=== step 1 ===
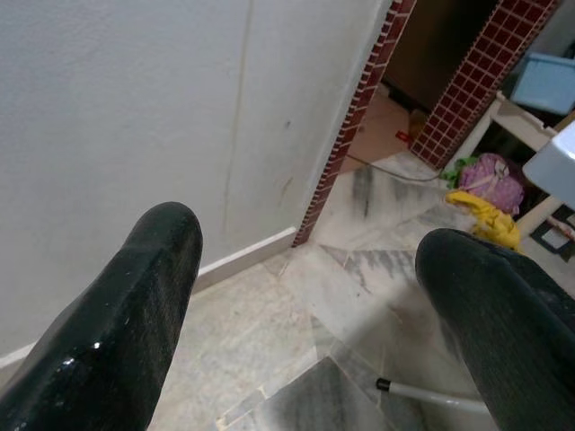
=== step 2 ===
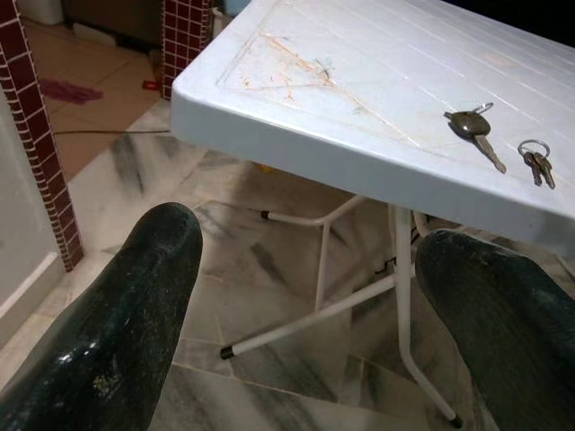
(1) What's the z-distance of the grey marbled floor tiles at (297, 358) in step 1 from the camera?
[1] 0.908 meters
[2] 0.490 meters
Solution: 1
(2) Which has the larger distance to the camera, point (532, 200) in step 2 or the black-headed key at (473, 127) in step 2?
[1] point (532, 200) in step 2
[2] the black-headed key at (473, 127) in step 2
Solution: 2
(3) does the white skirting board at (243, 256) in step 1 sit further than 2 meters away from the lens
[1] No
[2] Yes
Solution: 1
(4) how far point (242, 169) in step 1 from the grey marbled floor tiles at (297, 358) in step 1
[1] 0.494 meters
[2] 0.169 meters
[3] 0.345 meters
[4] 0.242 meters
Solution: 1
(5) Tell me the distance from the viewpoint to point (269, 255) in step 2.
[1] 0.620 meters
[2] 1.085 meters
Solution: 2
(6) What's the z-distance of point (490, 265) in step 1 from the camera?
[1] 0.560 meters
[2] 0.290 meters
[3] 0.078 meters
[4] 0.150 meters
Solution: 3
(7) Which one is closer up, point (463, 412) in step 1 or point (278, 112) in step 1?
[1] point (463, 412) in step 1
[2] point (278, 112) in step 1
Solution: 2
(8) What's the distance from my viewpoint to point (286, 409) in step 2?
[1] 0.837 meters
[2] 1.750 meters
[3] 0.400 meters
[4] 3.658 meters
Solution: 1
